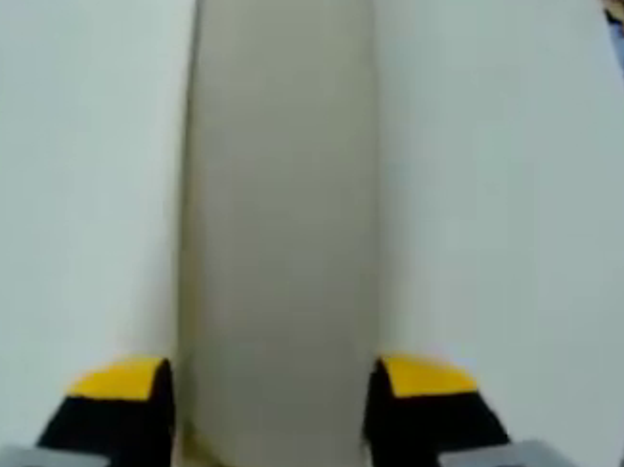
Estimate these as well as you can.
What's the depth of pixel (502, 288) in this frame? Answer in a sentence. It's about 14.5 cm away.
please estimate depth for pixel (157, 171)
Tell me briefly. Approximately 12.7 cm.
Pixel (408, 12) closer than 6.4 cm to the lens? no
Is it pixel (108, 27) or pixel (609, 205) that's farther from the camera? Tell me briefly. pixel (609, 205)
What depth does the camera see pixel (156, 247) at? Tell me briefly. Around 12.4 cm.
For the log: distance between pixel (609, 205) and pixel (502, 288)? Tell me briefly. Around 8.6 cm, point to point.
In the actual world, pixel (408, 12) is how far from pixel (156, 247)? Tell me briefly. Roughly 14.1 cm.
